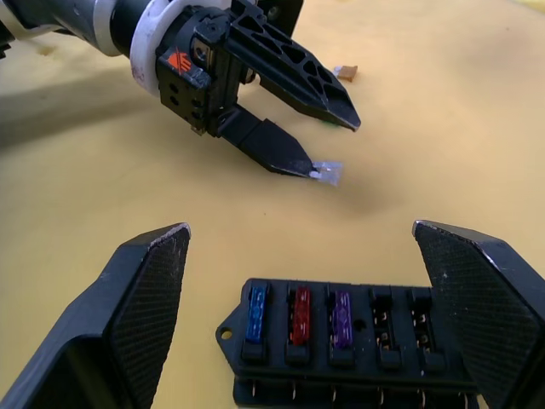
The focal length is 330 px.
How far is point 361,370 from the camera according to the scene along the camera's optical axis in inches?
4.57

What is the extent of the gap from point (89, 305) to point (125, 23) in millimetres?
168

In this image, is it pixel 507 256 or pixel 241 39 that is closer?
pixel 507 256

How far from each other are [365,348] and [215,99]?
0.471 ft

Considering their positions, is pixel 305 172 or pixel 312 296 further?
pixel 305 172

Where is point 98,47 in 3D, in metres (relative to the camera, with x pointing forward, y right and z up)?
(0.193, -0.100, 0.091)

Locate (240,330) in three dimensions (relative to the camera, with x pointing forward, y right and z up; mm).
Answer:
(130, -11, -50)

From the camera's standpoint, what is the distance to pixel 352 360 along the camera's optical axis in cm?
11.4

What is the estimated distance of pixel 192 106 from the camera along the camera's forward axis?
0.587ft

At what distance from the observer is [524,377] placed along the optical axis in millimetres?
61

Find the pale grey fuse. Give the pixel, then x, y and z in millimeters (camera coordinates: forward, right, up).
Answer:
(328,174), at (205, 36, 18)

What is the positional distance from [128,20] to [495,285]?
0.646 feet

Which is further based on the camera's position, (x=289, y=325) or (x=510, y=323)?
(x=289, y=325)

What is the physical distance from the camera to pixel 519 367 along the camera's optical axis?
6.1cm

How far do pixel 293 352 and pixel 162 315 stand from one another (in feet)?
0.185

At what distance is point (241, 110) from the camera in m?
0.218

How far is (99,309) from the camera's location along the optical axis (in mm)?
59

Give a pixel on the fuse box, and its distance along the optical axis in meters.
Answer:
(341, 337), 0.118 meters

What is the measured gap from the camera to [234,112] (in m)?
0.215
